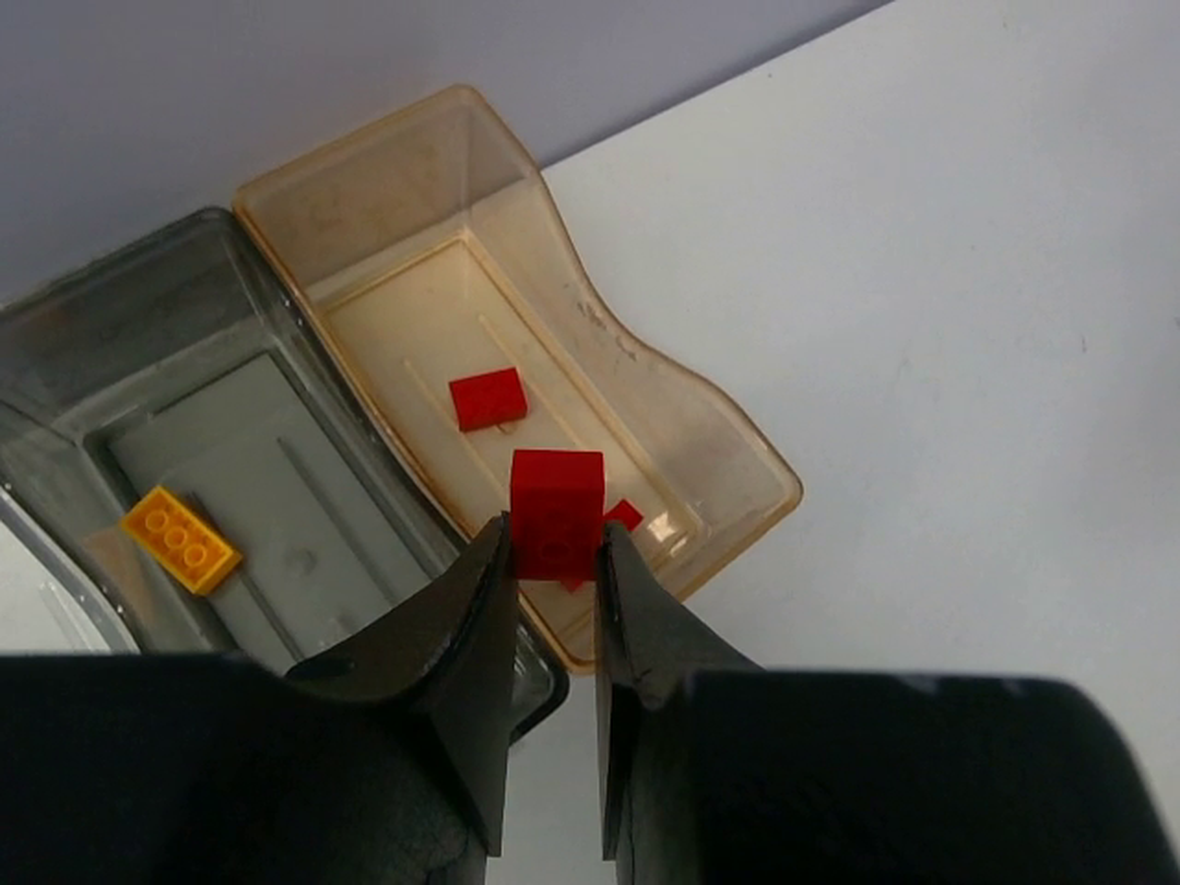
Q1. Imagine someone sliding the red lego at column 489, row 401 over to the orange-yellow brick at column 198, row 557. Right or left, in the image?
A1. left

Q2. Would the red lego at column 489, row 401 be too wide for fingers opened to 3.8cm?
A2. no

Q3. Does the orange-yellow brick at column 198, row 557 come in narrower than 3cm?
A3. yes

